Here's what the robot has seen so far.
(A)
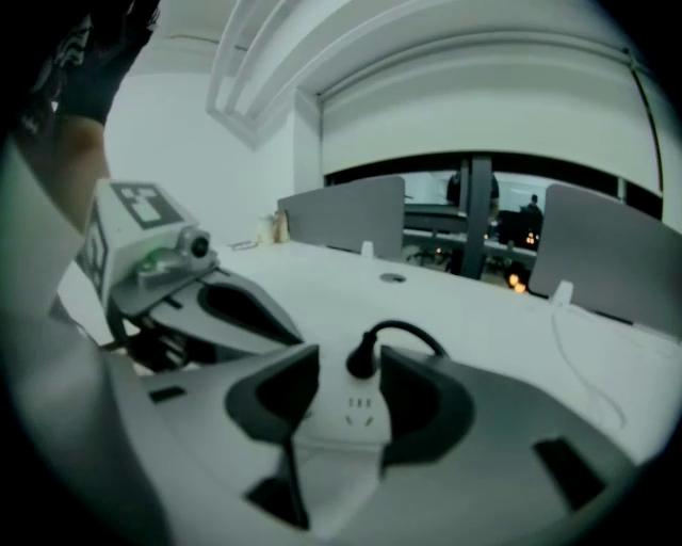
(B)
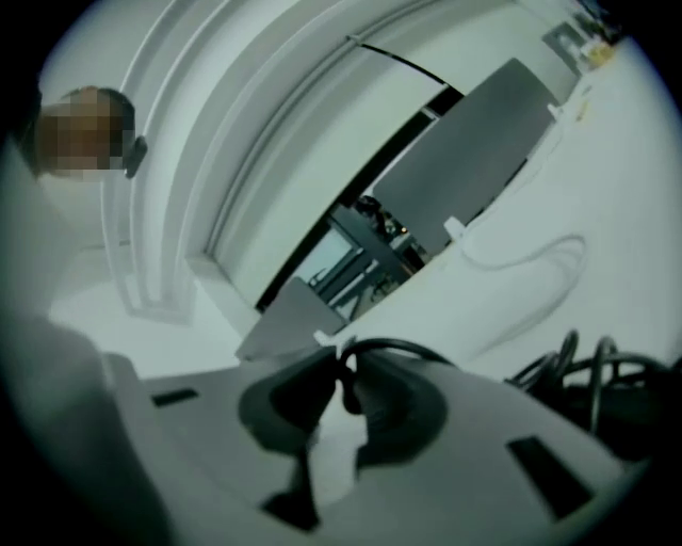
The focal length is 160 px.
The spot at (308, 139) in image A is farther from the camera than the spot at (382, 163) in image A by 4.7 inches.
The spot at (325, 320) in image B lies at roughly 21.1 inches from the camera.
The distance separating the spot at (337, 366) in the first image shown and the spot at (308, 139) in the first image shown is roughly 47.7 inches.
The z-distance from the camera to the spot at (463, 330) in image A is 7.8 inches.
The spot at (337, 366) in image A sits 6.3 inches from the camera.
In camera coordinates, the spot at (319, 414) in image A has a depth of 4.3 inches.
